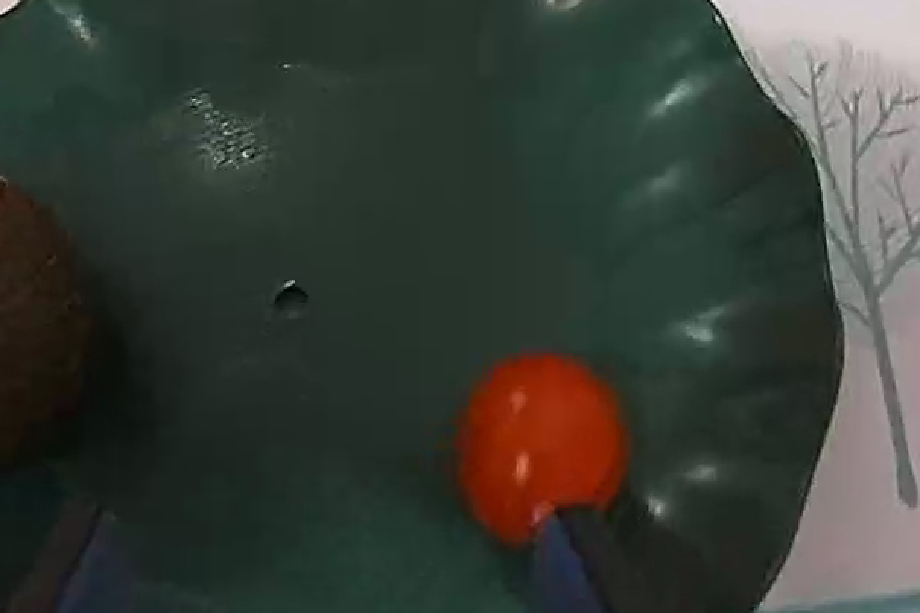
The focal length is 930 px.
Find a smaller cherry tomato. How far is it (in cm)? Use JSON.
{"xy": [539, 431], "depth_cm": 17.1}
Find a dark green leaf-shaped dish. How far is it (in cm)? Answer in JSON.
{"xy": [379, 136], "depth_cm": 23.0}
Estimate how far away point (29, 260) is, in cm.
18.0
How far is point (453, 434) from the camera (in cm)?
19.7
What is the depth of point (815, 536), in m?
0.179
